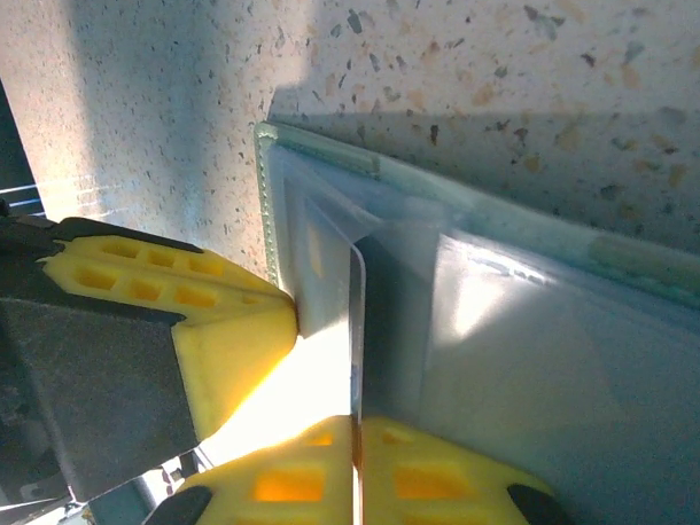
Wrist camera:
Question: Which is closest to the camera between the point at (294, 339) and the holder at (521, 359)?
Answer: The holder at (521, 359)

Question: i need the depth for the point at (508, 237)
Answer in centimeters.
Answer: 7.4 centimeters

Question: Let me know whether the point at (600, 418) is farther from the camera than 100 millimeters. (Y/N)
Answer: N

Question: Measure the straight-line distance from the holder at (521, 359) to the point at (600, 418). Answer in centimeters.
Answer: 1.4 centimeters

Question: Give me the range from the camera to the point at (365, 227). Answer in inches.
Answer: 3.9 inches

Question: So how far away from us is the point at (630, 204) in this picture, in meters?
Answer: 0.064 meters

